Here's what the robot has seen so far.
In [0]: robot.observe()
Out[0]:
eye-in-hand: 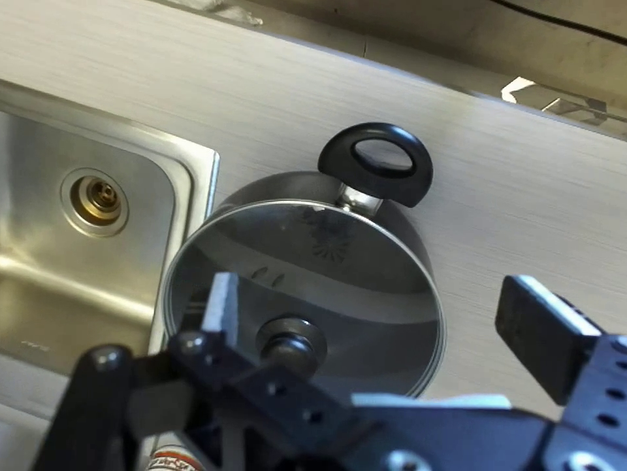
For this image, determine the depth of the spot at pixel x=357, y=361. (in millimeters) 466
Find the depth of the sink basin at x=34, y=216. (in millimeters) 760
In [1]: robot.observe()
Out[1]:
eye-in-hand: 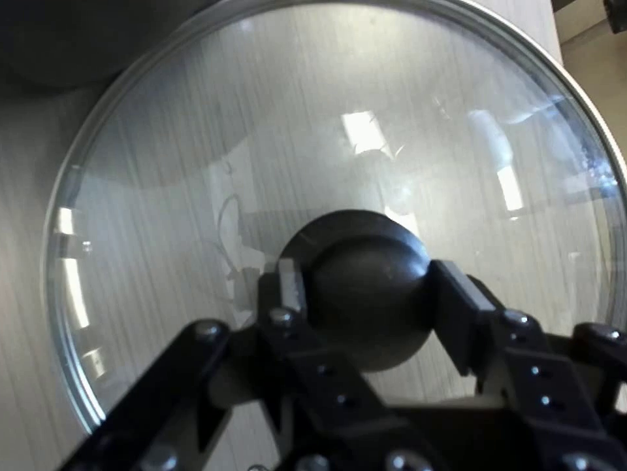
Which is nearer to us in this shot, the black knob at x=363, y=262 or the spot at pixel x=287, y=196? black knob at x=363, y=262
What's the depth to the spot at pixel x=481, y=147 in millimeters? 212
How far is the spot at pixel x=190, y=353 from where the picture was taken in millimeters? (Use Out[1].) 107
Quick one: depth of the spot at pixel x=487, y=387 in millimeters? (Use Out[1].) 125
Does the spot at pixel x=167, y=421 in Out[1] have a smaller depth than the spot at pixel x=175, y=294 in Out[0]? yep
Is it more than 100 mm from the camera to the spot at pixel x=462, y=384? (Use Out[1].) yep
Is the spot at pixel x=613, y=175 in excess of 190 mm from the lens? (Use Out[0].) yep
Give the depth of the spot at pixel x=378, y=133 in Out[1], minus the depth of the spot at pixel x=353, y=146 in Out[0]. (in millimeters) -152
